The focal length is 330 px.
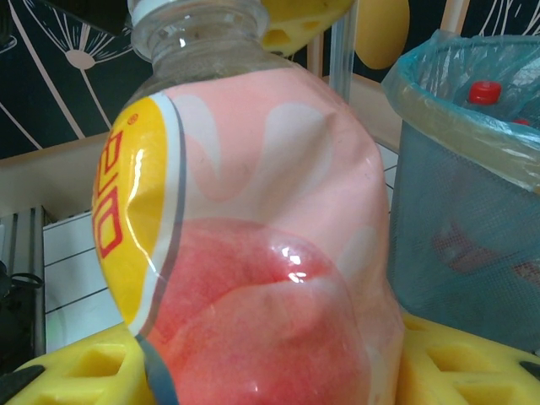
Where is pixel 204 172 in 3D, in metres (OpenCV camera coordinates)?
(-0.011, -0.006, 0.057)

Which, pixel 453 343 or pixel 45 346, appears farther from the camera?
pixel 45 346

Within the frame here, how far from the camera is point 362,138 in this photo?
0.07 metres

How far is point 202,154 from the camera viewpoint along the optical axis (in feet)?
0.19

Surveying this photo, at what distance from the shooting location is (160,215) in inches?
2.24

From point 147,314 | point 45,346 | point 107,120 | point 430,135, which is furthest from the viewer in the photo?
point 107,120

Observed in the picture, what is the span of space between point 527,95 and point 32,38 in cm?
70.0

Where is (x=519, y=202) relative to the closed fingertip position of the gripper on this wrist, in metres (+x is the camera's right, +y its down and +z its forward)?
(0.178, -0.037, 0.145)

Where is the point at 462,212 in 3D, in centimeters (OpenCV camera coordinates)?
(16.4, 0.5, 28.0)

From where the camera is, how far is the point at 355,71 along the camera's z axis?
2.648 feet

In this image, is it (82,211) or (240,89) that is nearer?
(240,89)

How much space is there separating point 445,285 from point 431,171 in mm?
129

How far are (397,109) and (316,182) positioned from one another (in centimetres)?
25.3

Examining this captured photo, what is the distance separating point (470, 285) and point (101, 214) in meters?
0.35

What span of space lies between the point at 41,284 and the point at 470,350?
58.0cm

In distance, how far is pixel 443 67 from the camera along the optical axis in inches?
14.61

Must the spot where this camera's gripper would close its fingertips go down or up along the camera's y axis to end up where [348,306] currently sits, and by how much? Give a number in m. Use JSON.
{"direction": "up", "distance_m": 0.018}

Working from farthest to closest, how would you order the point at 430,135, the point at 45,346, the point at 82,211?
the point at 82,211 > the point at 45,346 > the point at 430,135

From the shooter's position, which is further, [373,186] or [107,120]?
[107,120]

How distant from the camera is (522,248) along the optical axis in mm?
264

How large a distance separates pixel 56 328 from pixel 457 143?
511mm

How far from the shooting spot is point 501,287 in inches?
11.77

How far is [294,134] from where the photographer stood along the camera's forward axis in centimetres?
6.1

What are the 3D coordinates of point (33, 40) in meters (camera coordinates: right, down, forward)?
(-0.371, -0.261, 0.519)

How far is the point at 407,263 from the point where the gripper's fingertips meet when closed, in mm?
326

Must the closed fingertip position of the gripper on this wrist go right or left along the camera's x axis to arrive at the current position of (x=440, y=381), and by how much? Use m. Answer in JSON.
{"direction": "right", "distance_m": 0.027}

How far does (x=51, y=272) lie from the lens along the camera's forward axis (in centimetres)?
52.0
